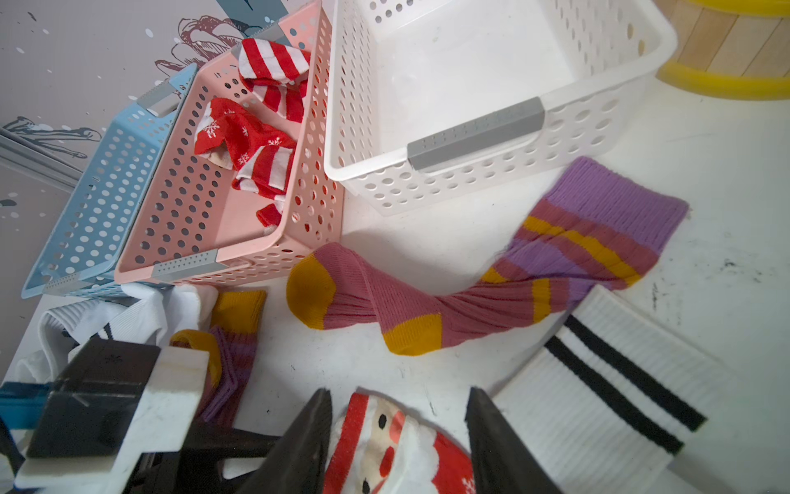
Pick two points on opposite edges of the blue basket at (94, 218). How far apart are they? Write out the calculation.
True size ≈ 31.5 cm
Edges: (72, 295), (194, 63)
Size in the image = √((194 − 72)² + (295 − 63)²) = 262 px
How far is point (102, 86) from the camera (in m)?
0.498
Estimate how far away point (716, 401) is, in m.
0.143
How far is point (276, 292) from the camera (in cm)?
29.1
